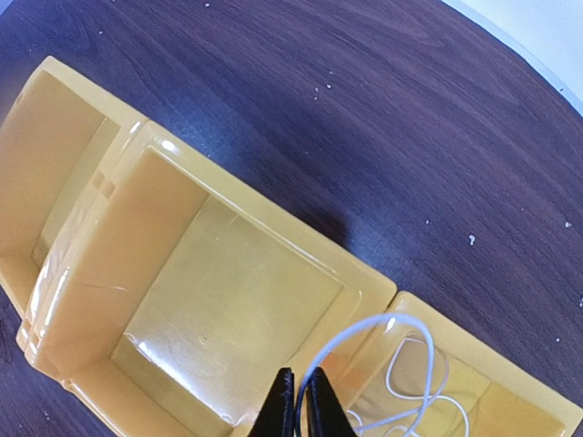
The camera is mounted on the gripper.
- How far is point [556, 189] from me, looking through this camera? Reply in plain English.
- Point [556, 189] appears at a camera distance of 16.8 centimetres.
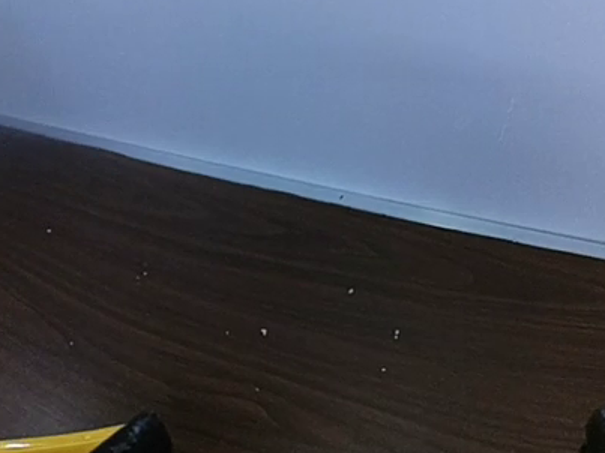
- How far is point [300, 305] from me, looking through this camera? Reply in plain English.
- Point [300, 305] appears at a camera distance of 45.1 centimetres.
